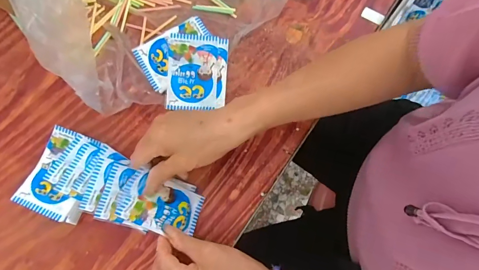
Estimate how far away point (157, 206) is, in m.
0.359
